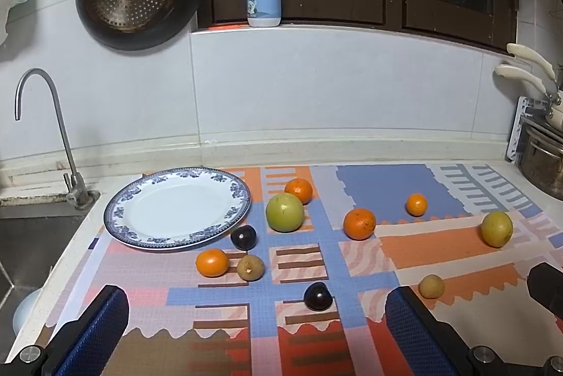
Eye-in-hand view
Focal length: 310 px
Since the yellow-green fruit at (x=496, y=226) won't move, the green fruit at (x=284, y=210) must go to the right in the image to meet it.
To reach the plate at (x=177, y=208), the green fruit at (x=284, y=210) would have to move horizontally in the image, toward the left.
